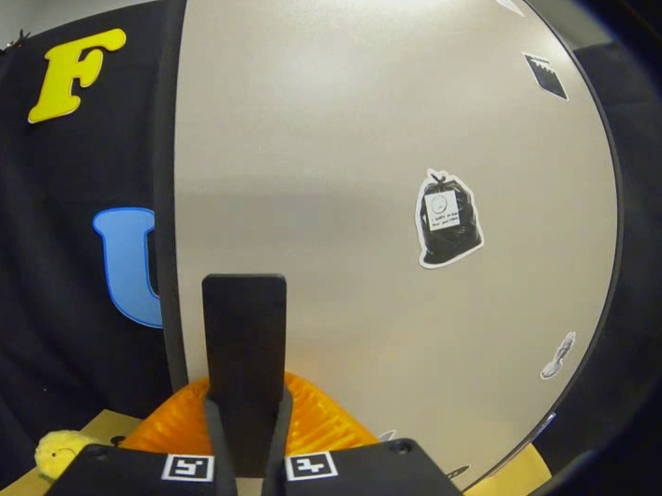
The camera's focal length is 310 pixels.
What depth would a depth sensor at the camera report for the surface at (133, 358), in centimetres? Just the number.

58.5

For this image, determine the depth of the surface at (331, 232). Use centimetres. Just the number.

14.9

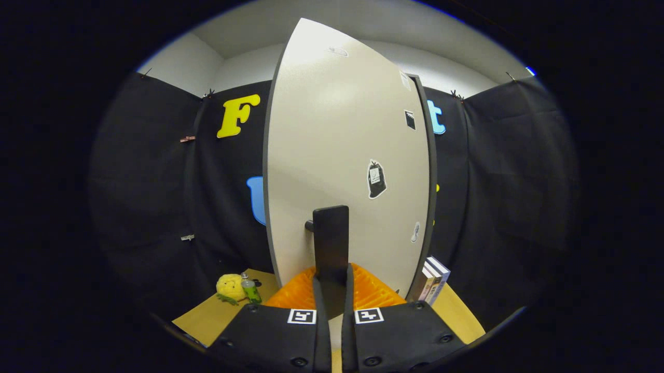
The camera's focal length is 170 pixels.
What depth would a depth sensor at the camera report for the small green bottle located at (251, 290), in centimetres? Just the number.

54.6

For this image, determine the depth of the surface at (191, 183). Use centimetres. Just the number.

79.4

